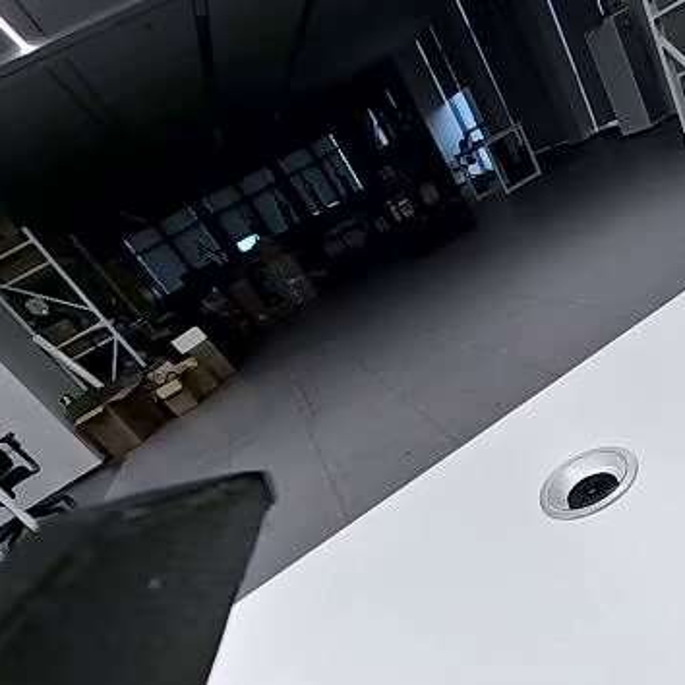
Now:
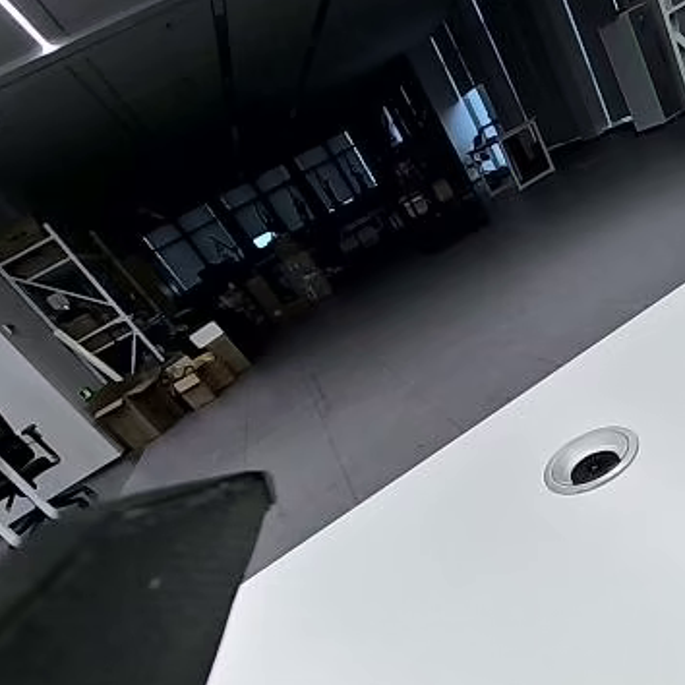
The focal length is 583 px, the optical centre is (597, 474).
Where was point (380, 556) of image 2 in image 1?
[370, 583]
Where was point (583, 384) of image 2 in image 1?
[577, 400]
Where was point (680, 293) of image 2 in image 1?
[674, 306]
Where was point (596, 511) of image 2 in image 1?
[596, 534]
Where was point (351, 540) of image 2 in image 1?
[340, 565]
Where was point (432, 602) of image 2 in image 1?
[426, 635]
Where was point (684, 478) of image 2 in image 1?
out of view
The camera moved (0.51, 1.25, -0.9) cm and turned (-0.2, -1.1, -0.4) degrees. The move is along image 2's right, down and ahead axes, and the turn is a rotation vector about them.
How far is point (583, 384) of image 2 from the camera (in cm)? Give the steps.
Same point in image 1: (577, 400)
Lens distortion: small
With the camera's turn undone = (577, 400) rotated by (0.2, 1.1, 0.4) degrees = (589, 398)
Parallax in y = 398 − 384 = 14 px
Pixels from centre = 398 − 474 = -76 px
Depth = (focal length × move down − pixels from centre × move ahead) ÷ parallax = (583 × 1.25 − (-76) × (-0.9)) ÷ 14 = (728.75 − 68.4) ÷ 14 = 660.35 ÷ 14 = 47.2 cm
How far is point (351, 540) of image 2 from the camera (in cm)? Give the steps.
Same point in image 1: (340, 565)
Lens distortion: small
With the camera's turn undone = (340, 565) rotated by (0.2, 1.1, 0.4) degrees = (353, 560)
Parallax in y = 560 − 540 = 20 px
Pixels from centre = 560 − 474 = 86 px
Depth = (focal length × move down − pixels from centre × move ahead) ÷ parallax = (583 × 1.25 − 86 × (-0.9)) ÷ 20 = (728.75 − (-77.4)) ÷ 20 = 806.15 ÷ 20 = 40.3 cm
